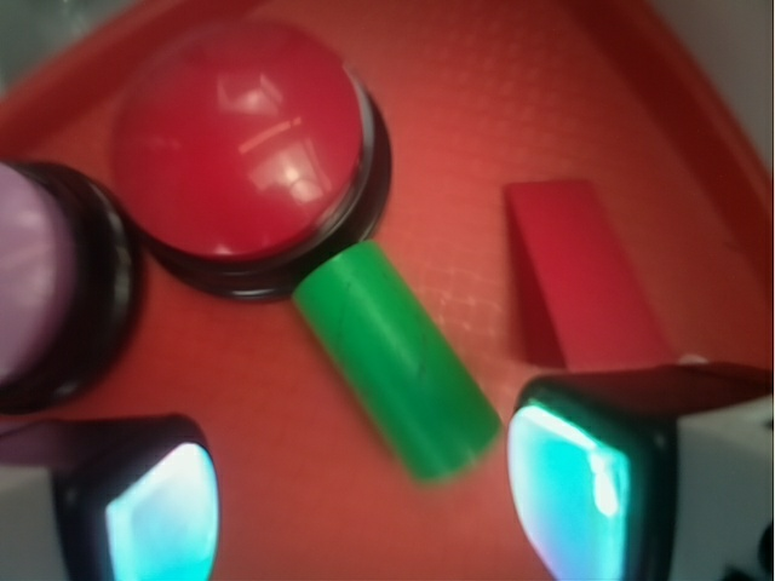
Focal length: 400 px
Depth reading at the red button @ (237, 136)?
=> Around 0.101 m.
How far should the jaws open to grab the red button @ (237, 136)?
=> Around 0.067 m.
